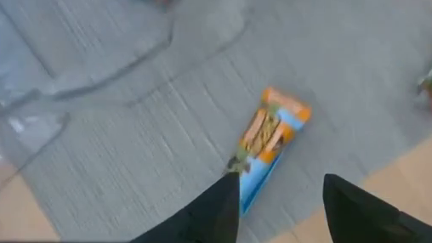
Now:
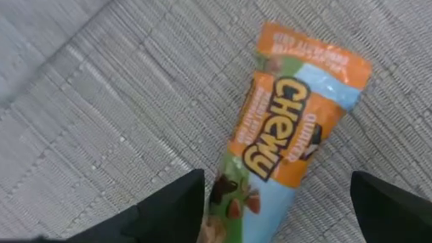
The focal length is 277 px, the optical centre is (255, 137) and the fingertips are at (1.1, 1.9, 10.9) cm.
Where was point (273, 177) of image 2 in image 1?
[258, 157]
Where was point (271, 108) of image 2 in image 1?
[263, 125]
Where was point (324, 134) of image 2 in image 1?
[284, 140]
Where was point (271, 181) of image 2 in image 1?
[257, 159]
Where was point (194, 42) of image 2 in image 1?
[232, 89]
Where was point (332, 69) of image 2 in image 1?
[294, 111]
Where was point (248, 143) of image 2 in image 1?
[249, 140]
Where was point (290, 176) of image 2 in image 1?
[266, 157]
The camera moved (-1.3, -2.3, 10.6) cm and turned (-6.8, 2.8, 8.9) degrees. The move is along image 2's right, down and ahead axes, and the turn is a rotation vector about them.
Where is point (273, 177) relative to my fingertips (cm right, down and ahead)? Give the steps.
Match in image 1: (258, 157)
Lens distortion: small
Without the rotation = (258, 157) rotated by (6.8, -2.8, -8.9) degrees = (245, 125)
Parallax in y = 125 − 177 = -52 px
Pixels from centre = 125 − 137 = -12 px
Depth = (focal length × move down − pixels from centre × move ahead) ÷ parallax = (277 × (-2.3) − (-12) × 10.6) ÷ (-52) = (-637.1 − (-127.2)) ÷ (-52) = -509.9 ÷ (-52) = 9.8 cm
Right of the camera = (x − centre x) × depth ÷ focal length = (273 − 255) × 9.8 ÷ 277 = 0.6 cm
Down from the camera = (y − centre y) × depth ÷ focal length = (177 − 137) × 9.8 ÷ 277 = 1.4 cm
From the fingertips = (right, down, depth) − fingertips = (0.6, 1.4, 9.8) − (1.1, 1.9, 10.9) = (-0.5, -0.5, -1.1) cm
Is that point where the fingertips would close? yes
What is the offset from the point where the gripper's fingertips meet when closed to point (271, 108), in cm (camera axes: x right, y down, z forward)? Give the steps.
Match in image 1: (263, 125)
Lens distortion: small
Without the rotation = (263, 125) rotated by (6.8, -2.8, -8.9) degrees = (245, 92)
Parallax in x = 245 − 271 = -26 px
Pixels from centre = 245 − 255 = -10 px
Depth = (focal length × move right − pixels from centre × move ahead) ÷ parallax = (277 × (-1.3) − (-10) × 10.6) ÷ (-26) = (-360.1 − (-106)) ÷ (-26) = -254.1 ÷ (-26) = 9.8 cm
Right of the camera = (x − centre x) × depth ÷ focal length = (271 − 255) × 9.8 ÷ 277 = 0.6 cm
Down from the camera = (y − centre y) × depth ÷ focal length = (108 − 137) × 9.8 ÷ 277 = -1.0 cm
From the fingertips = (right, down, depth) − fingertips = (0.6, -1.0, 9.8) − (1.1, 1.9, 10.9) = (-0.5, -2.9, -1.1) cm
Is that point where the fingertips would close? no
